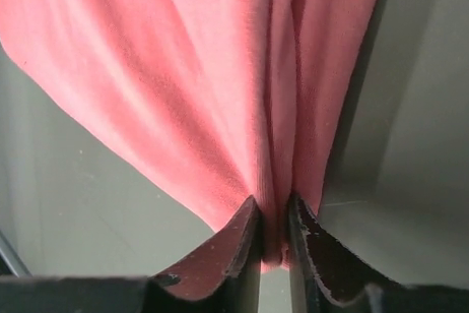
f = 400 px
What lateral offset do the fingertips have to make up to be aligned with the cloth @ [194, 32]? left: 3.0 cm
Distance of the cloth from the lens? 15.1 cm
